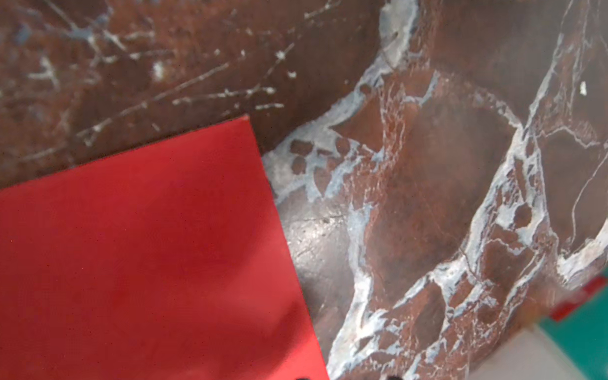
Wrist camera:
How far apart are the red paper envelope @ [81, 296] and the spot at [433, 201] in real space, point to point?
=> ~11.1 cm
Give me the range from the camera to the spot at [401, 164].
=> ~11.5 cm
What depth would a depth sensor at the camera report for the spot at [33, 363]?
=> ~8.2 cm
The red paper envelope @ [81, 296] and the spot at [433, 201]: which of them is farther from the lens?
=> The spot at [433, 201]
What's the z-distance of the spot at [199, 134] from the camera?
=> ~8.8 cm
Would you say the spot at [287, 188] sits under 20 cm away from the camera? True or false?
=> True
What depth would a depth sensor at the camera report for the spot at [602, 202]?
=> ~17.7 cm
